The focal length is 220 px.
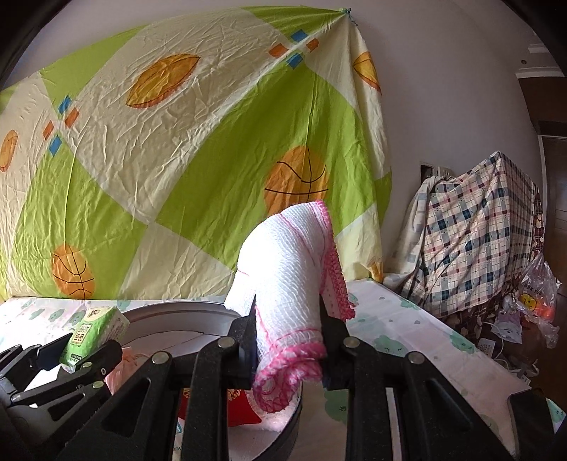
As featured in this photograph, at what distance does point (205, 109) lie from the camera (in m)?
0.332

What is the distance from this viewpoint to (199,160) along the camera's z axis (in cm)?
35.5

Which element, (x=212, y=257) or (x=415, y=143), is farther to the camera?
(x=415, y=143)

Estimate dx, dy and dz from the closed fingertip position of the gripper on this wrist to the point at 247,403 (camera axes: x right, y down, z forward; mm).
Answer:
(-33, 97, 16)

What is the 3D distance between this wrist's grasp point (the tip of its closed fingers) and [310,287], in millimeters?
43

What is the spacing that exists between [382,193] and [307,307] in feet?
1.465

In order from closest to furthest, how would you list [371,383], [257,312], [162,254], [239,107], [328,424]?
[371,383] → [257,312] → [328,424] → [239,107] → [162,254]

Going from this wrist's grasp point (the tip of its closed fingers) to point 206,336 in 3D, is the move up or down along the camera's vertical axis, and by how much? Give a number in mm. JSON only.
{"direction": "down", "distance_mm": 104}

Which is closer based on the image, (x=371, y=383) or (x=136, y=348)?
(x=371, y=383)

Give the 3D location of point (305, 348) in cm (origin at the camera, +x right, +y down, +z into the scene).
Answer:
(0.7, 3.6, 6.9)

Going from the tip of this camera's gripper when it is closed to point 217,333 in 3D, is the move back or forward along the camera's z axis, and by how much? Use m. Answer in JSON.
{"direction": "forward", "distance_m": 0.170}

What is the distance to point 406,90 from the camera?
443 mm

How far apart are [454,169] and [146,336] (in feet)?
3.122

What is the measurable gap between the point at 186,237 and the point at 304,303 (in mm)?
380

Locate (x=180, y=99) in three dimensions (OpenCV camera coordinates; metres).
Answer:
(-0.200, -0.273, 0.307)

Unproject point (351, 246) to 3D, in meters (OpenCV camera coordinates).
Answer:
(0.145, 0.004, 0.466)

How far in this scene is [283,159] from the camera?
40.7 cm

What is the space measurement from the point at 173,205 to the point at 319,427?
1.349 ft

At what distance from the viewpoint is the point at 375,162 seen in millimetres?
431

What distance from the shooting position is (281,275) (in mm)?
94

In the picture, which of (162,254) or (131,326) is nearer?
(131,326)

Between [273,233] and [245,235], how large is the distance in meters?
0.321

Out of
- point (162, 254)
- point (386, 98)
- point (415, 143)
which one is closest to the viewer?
point (162, 254)

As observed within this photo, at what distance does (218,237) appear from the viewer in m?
0.421

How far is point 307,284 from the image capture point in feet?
0.301

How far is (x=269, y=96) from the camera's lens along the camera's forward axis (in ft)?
1.176

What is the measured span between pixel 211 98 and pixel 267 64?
5.56 inches
